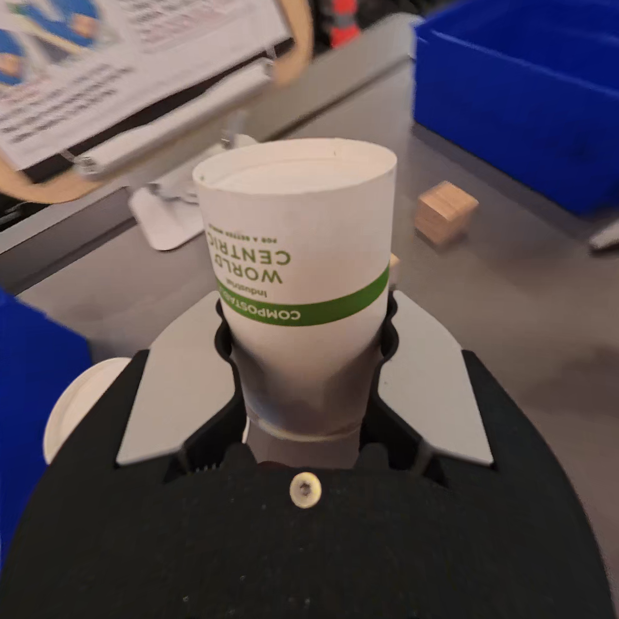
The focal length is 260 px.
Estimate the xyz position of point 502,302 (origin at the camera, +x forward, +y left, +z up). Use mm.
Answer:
(244, -181, 7)

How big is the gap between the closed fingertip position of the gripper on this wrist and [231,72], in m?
0.258

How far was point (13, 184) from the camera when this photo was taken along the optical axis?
22.1cm

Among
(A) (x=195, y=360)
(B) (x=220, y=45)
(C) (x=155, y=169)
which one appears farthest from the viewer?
(C) (x=155, y=169)

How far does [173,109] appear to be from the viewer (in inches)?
9.54

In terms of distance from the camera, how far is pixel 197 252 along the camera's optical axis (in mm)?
343

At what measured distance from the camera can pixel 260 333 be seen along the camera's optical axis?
0.090m

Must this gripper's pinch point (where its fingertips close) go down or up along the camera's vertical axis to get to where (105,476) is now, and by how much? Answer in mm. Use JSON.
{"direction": "down", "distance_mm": 45}

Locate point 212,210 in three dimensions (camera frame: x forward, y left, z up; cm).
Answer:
(7.1, 2.6, 2.7)

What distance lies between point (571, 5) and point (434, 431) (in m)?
0.565

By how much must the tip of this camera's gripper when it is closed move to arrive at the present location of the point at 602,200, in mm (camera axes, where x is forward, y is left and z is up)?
(101, -277, 93)

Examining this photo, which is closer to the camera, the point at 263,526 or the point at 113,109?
the point at 263,526

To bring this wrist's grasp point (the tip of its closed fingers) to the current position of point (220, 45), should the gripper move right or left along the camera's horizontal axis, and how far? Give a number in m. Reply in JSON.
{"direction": "left", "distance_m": 0.082}

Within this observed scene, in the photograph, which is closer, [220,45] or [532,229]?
[220,45]

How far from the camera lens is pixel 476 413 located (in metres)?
0.067

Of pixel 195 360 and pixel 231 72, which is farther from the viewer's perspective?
pixel 231 72

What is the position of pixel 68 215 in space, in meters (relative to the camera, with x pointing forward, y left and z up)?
(0.434, 0.403, 0.158)

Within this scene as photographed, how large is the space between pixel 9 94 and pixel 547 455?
0.378 meters

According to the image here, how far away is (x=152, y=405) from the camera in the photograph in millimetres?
69

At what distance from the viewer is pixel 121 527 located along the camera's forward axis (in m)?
0.044

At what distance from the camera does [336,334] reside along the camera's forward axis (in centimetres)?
8.9

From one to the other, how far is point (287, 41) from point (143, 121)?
0.168 m

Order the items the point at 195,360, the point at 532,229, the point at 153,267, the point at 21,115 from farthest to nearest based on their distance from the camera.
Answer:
the point at 153,267
the point at 532,229
the point at 21,115
the point at 195,360

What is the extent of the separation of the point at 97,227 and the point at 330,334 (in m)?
0.483

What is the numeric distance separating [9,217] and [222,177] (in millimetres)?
2739

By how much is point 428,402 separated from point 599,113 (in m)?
0.308

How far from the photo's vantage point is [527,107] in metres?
0.252
